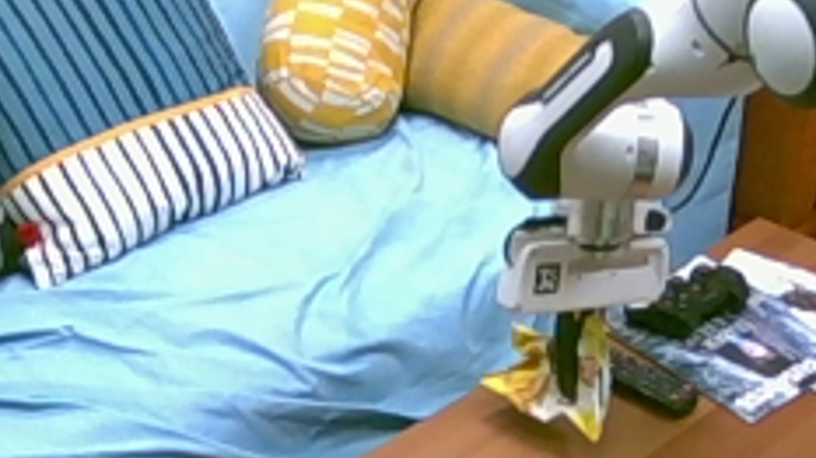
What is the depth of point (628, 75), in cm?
111.3
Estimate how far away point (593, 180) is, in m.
1.256
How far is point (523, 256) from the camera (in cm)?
135.7
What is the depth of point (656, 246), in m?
1.446
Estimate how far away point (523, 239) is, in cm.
136.6
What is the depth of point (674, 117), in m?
1.280
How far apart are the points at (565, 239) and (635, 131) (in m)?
0.163
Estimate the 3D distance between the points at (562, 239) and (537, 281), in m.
0.050
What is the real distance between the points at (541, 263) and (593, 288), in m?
0.076
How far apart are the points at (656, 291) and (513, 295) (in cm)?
18.5
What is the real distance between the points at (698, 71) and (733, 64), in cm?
3.0
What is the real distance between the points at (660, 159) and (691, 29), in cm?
20.4
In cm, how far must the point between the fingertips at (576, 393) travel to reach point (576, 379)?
2.4
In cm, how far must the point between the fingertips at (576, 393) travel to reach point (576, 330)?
7.6
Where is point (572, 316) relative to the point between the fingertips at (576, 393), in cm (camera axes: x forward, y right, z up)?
-4.7, -0.6, 8.0
